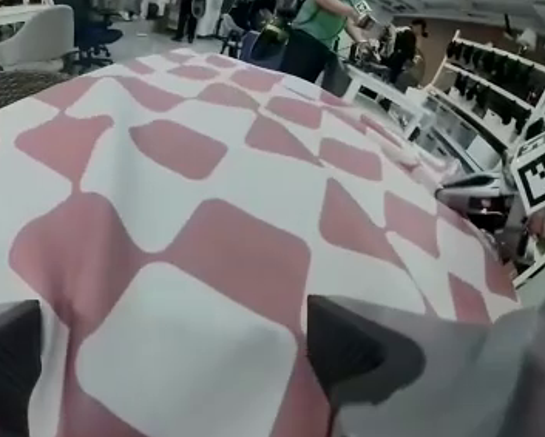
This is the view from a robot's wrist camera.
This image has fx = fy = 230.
Of the spot at [2, 94] and the spot at [321, 33], the shallower in depth is the spot at [2, 94].
Of the spot at [139, 53] and the spot at [365, 67], the more remote from the camera is the spot at [139, 53].
Of the spot at [329, 57] and the spot at [389, 111], the more remote from the camera is the spot at [389, 111].
The distance from the camera to the spot at [295, 28] comes out to 1.34 m.
